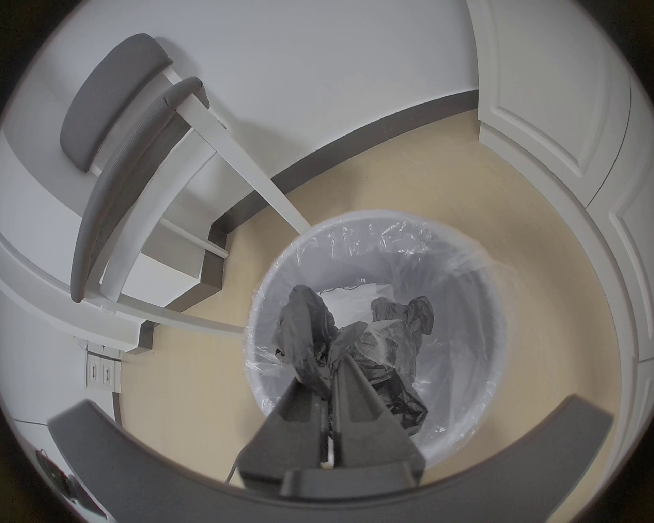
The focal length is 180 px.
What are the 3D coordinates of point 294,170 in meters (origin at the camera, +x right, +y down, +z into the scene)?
(-0.123, -0.345, 0.607)

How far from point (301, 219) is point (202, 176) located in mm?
506

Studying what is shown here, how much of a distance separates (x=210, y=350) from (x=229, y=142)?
649mm

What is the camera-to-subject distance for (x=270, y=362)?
0.16 metres

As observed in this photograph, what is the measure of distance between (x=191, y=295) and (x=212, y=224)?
0.31 meters

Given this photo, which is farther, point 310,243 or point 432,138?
point 432,138

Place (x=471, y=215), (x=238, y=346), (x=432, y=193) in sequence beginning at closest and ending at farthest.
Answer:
(x=471, y=215) → (x=432, y=193) → (x=238, y=346)

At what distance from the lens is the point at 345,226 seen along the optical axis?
0.587ft

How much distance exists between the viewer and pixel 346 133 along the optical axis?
53.7 cm

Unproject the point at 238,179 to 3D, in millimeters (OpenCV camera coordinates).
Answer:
(-327, -310, 571)

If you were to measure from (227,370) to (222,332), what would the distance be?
7.17 inches

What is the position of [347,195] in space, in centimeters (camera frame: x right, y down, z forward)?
(6.4, -21.2, 53.4)

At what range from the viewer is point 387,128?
0.54 meters

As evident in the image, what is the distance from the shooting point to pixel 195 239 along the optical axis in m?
0.55

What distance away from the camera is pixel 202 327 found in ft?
1.12

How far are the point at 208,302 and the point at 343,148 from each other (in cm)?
79.1

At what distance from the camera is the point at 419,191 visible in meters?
0.43

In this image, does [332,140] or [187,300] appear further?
[187,300]

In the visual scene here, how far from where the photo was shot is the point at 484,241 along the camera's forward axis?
12.16 inches

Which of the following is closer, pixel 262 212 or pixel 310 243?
pixel 310 243

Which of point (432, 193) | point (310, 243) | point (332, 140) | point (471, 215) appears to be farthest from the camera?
point (332, 140)

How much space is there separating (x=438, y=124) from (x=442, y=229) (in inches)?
28.52

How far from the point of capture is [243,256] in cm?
63.0
